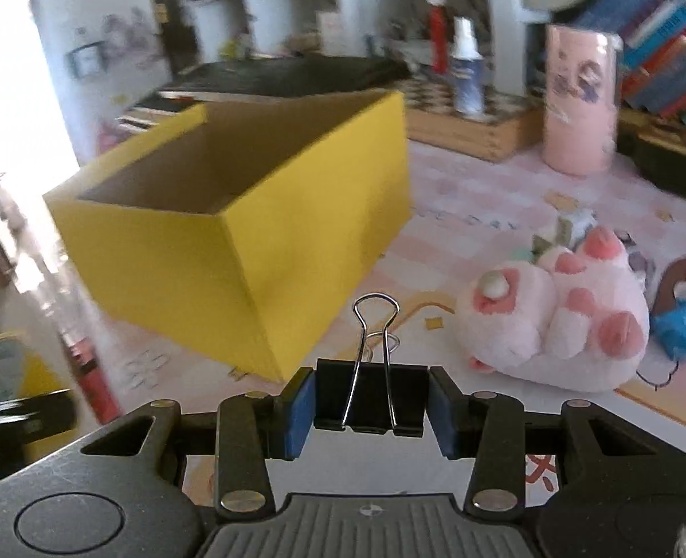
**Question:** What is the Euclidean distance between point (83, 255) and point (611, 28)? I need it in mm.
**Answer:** It's about 683 mm.

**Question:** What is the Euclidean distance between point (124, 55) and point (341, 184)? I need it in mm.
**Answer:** It's about 2519 mm.

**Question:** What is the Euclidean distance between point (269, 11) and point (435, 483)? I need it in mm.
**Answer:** It's about 1233 mm.

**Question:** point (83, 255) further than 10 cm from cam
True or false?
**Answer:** True.

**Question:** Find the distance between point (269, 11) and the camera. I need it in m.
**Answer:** About 1.037 m from the camera.

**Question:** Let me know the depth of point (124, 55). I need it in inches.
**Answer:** Close to 80.0 in.

